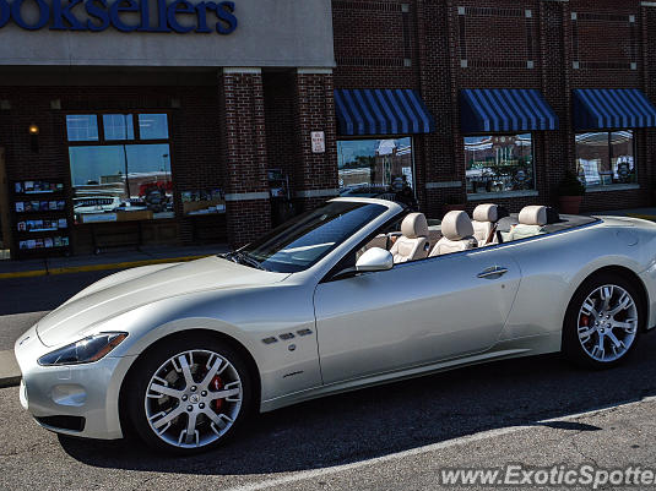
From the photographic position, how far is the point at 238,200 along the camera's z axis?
1561 centimetres

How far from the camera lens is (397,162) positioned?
19.5m

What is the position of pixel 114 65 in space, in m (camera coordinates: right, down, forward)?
(-4.32, -3.65, 14.43)

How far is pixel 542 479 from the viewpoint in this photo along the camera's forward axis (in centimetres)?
354

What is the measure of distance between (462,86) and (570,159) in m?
4.14

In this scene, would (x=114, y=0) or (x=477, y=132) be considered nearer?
(x=114, y=0)

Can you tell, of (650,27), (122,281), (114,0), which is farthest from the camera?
(650,27)

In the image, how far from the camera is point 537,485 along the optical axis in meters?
3.48

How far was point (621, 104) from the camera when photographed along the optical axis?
69.0 feet

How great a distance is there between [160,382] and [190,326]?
36 cm

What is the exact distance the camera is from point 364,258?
446 cm

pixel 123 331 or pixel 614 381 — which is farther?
pixel 614 381

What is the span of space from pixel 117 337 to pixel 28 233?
1352 centimetres

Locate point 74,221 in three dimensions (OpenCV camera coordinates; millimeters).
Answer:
(-5982, -578, 16793)

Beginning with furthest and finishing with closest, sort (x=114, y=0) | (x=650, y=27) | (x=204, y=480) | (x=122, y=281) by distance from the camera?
(x=650, y=27), (x=114, y=0), (x=122, y=281), (x=204, y=480)

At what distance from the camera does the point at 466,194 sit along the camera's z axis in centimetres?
2030

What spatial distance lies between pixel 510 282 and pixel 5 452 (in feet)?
11.3

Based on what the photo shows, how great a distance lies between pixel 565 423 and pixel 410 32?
16.6 m

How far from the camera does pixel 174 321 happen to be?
13.3ft

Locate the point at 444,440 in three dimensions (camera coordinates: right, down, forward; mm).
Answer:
(686, 1147, 4137)

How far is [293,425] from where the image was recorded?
455 cm

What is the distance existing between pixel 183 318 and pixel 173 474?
852mm

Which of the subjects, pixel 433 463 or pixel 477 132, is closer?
pixel 433 463
